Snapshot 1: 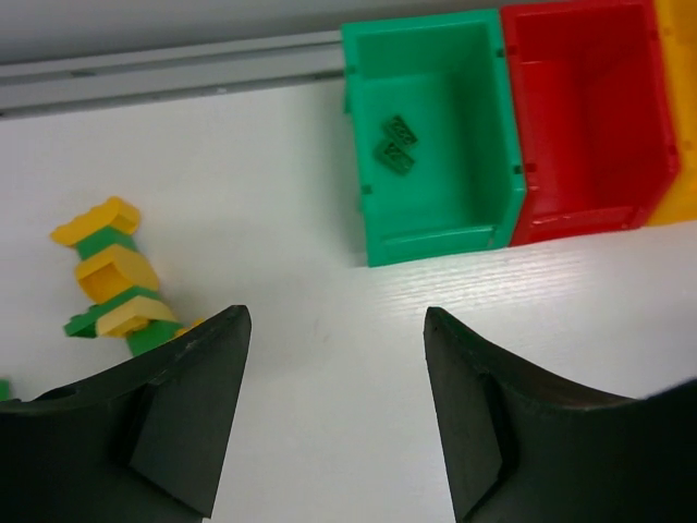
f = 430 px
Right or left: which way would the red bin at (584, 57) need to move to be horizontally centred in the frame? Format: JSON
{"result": "left"}
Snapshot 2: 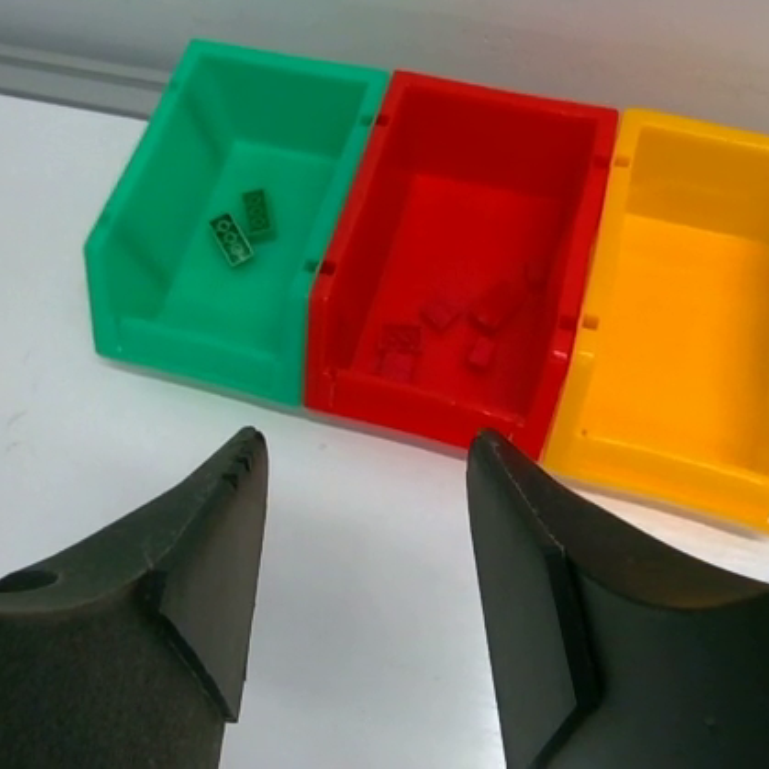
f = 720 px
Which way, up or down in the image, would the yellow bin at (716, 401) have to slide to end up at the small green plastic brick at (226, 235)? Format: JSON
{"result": "up"}
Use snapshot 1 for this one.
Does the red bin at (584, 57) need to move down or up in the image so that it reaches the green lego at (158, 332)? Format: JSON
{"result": "down"}
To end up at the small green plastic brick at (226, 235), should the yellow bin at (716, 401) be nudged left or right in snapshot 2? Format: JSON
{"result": "left"}
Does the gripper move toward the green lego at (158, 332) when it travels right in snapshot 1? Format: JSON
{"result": false}
